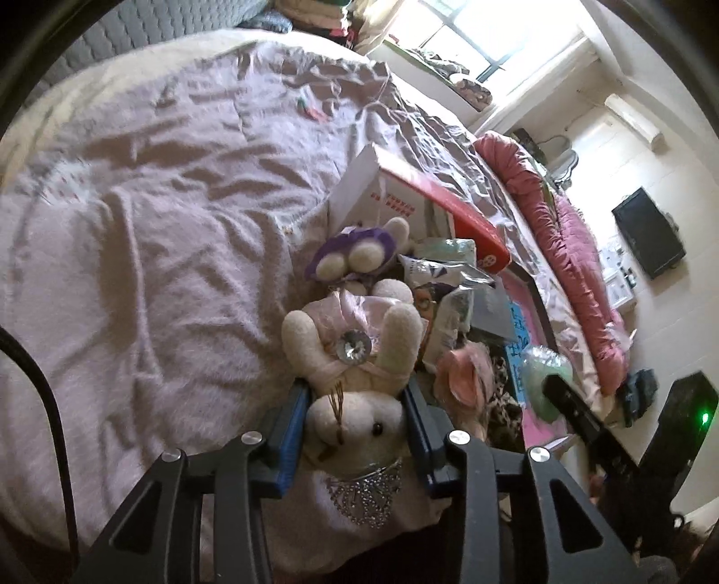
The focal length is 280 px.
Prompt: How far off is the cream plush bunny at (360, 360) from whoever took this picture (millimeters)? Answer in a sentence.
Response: The camera is separated from the cream plush bunny at (360, 360) by 108 millimeters.

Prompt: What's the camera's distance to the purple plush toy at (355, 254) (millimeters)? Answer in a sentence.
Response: From the viewpoint of this photo, the purple plush toy at (355, 254) is 148 millimeters away.

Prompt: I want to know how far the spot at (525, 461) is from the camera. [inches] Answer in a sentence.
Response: Relative to the camera, the spot at (525, 461) sits at a depth of 2.4 inches.

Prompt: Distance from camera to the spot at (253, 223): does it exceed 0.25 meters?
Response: no

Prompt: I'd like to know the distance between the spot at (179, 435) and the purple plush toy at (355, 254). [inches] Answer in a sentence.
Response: From the spot at (179, 435) to the purple plush toy at (355, 254) it is 5.2 inches.

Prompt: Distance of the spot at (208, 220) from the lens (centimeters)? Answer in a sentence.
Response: Looking through the camera, the spot at (208, 220) is about 16.2 centimeters away.

